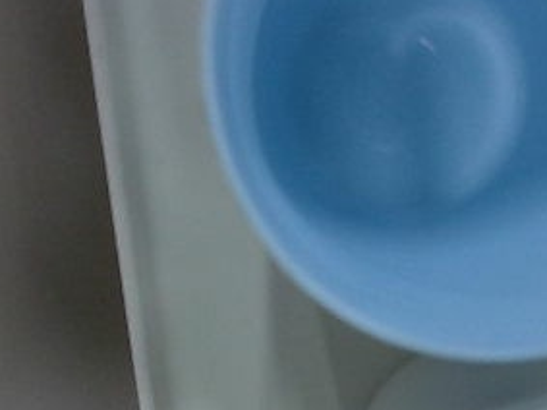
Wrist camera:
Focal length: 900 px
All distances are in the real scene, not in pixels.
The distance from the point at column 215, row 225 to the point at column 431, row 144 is 0.05 meters.
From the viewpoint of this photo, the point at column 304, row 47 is 0.19 meters away.
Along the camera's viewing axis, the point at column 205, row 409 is 0.20 meters out.
